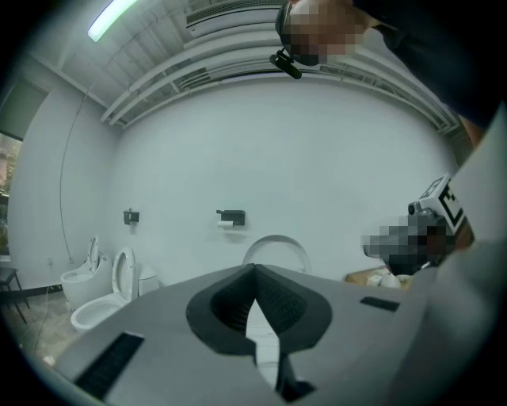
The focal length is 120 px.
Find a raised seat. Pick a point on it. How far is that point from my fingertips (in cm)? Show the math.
Where the fingertips would meet: pixel (262, 260), depth: about 11.0 cm
Raised seat: pixel (276, 247), depth: about 59.6 cm
Forward = object depth - fingertip depth = 59.6 - 11.0 = 48.6 cm
Right of the fingertips: about 10.5 cm
Down from the fingertips: about 16.1 cm
Straight-line distance = sqrt(forward^2 + right^2 + down^2) = sqrt(48.6^2 + 10.5^2 + 16.1^2) = 52.3 cm
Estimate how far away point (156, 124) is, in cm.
113.2
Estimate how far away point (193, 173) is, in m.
0.933
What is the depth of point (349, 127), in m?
0.811
